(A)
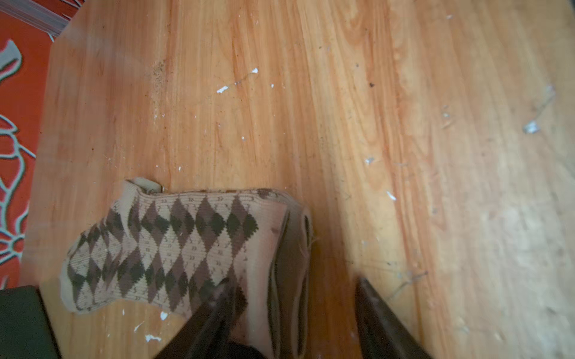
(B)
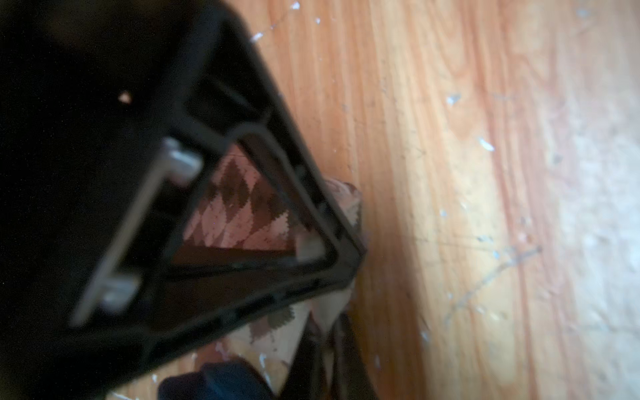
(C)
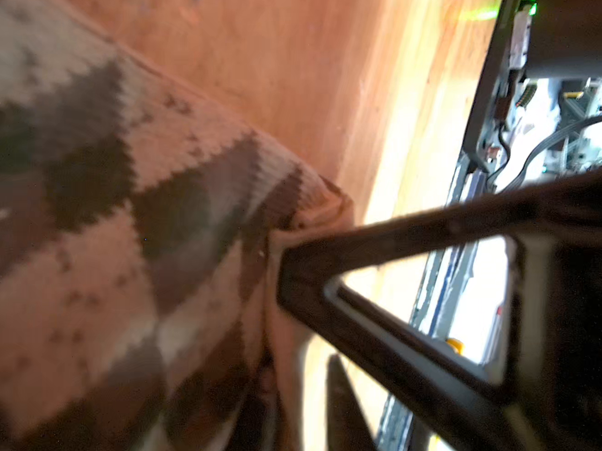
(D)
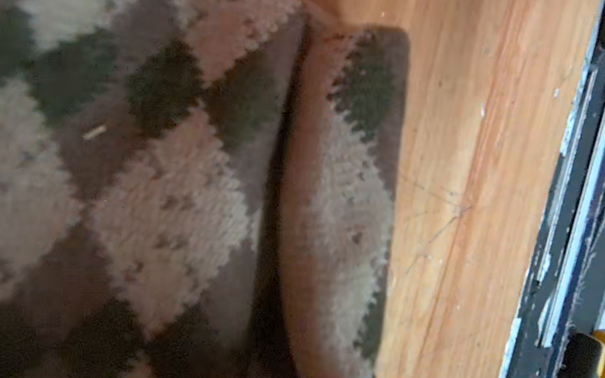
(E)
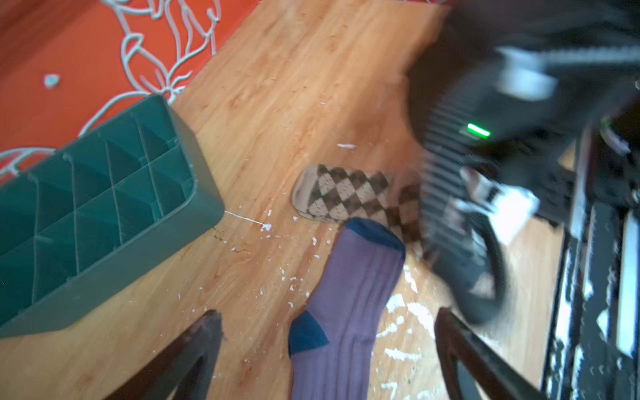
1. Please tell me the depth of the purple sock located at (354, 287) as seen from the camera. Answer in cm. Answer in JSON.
{"value_cm": 27}
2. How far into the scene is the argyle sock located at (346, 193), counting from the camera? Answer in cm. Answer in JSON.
{"value_cm": 33}
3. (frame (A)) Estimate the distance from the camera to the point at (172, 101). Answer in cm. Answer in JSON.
{"value_cm": 20}
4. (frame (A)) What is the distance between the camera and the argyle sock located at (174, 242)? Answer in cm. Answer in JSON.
{"value_cm": 15}
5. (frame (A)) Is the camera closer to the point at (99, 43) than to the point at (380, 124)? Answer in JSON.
{"value": false}
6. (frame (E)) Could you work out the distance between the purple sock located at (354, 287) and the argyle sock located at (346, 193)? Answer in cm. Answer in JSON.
{"value_cm": 12}
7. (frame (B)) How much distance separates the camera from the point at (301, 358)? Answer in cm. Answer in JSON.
{"value_cm": 7}
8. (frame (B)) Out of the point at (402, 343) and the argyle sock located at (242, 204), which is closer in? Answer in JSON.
{"value": "point at (402, 343)"}
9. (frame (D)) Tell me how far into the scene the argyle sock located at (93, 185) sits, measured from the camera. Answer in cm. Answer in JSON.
{"value_cm": 7}
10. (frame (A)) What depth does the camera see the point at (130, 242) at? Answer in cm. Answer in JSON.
{"value_cm": 18}
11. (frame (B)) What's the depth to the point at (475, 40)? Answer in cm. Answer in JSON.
{"value_cm": 8}
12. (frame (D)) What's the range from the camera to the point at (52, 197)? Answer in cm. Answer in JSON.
{"value_cm": 7}
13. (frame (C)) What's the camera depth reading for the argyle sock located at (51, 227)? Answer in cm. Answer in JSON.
{"value_cm": 5}
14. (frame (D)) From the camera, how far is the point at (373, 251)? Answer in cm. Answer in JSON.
{"value_cm": 9}
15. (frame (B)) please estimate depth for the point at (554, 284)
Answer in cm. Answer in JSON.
{"value_cm": 6}
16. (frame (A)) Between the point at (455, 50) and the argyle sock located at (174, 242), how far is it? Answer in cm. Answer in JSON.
{"value_cm": 20}
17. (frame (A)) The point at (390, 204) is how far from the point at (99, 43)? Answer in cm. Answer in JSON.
{"value_cm": 45}
